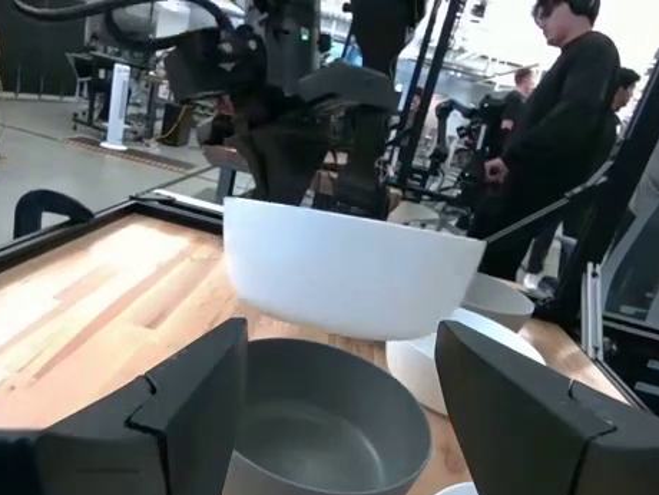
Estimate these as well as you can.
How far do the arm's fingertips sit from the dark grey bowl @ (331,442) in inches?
11.5 inches
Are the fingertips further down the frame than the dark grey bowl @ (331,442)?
no
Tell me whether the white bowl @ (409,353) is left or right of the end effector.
right
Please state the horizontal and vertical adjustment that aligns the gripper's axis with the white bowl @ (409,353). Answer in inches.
right by 3.2 inches, down by 6.8 inches
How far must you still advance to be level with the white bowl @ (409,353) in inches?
11.0 inches
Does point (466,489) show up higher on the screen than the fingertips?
no
